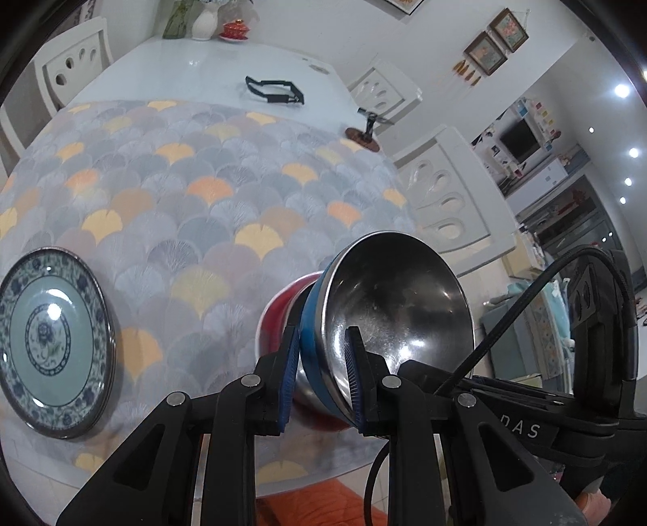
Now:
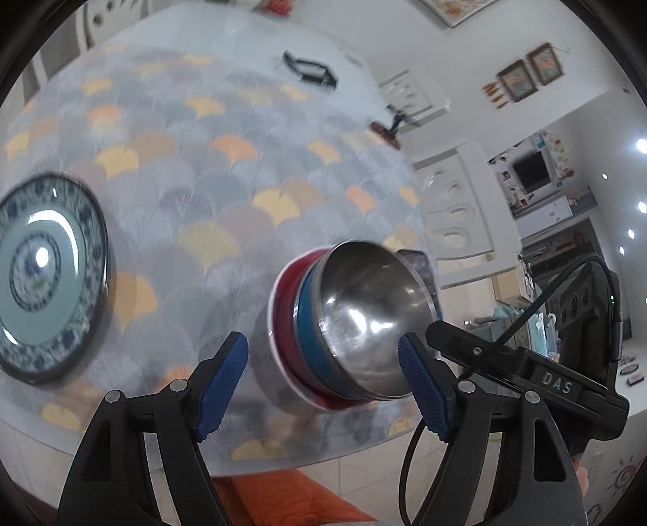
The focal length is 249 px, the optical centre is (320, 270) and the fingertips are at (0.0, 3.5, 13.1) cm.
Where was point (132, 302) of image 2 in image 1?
[139, 356]
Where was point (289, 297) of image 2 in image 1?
[278, 329]
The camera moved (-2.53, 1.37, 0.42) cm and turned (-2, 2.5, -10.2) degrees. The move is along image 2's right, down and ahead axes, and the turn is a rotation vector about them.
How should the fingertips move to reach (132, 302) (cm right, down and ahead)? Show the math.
Match in image 1: (139, 356)
Lens distortion: too large to triangulate
Depth ≈ 15.7 cm
Right of the camera ≈ -15.2 cm
Down from the camera ≈ 2.6 cm
From the fingertips = (right, down, depth) − fingertips = (-15.2, 2.6, 15.7) − (0.0, 3.5, 13.1) = (-15.2, -0.9, 2.6) cm
Would closing now pinch that exact spot? no
